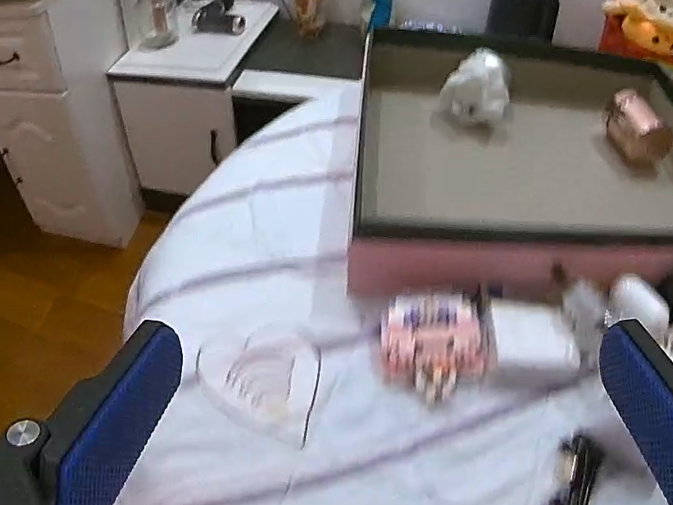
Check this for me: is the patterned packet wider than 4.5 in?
nope
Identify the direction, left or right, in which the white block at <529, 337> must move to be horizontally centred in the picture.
left
